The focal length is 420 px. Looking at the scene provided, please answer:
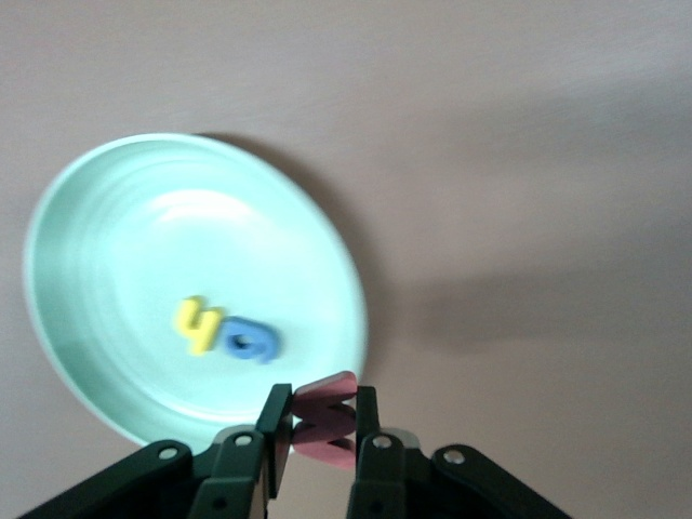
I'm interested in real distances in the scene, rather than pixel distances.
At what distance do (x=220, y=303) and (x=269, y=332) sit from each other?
3.6 cm

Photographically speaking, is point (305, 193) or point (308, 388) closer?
point (308, 388)

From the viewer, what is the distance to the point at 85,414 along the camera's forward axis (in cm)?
30.3

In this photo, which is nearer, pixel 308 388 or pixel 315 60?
pixel 308 388

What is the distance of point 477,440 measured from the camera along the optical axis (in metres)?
0.257

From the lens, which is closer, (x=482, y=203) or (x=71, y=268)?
(x=482, y=203)

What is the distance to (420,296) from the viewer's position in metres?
0.235

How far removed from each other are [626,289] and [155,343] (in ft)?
0.911

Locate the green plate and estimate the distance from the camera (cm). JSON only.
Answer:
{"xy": [163, 249], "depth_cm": 24.8}

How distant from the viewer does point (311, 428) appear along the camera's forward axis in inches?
5.85

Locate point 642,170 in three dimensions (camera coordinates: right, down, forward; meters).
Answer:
(0.141, -0.045, 0.200)

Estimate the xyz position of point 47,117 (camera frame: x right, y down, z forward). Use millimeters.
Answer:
(-175, -85, 240)

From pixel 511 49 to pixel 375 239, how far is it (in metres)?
0.112

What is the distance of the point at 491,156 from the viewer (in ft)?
0.683

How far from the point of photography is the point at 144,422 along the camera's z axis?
10.72 inches

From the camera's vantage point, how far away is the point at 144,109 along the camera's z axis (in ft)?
0.753

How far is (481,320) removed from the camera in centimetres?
23.4

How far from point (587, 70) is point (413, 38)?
0.268 ft
